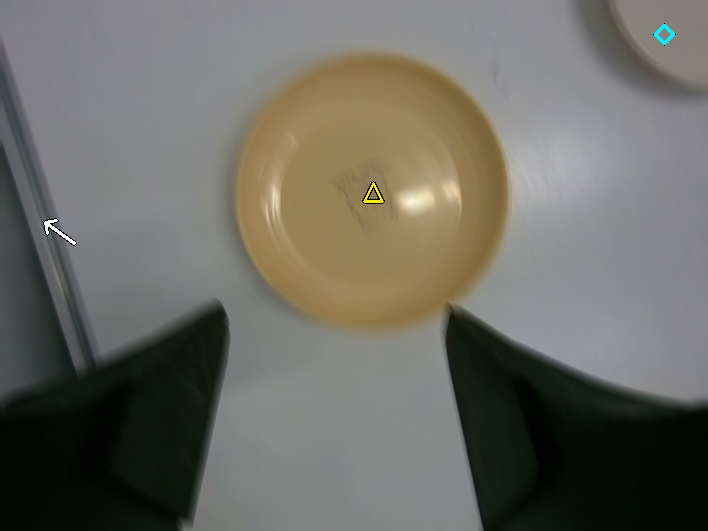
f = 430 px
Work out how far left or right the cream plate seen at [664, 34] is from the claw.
I'd say 24.8cm right.
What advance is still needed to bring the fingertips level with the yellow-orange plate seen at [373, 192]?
Roughly 17.3cm.
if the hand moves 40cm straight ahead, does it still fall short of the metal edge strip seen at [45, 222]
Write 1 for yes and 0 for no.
0
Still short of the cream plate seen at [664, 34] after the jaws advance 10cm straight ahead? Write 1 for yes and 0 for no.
1
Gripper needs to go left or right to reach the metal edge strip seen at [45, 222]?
Left, I think.
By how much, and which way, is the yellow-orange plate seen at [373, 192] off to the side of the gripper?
Best guess: 2.0cm right.
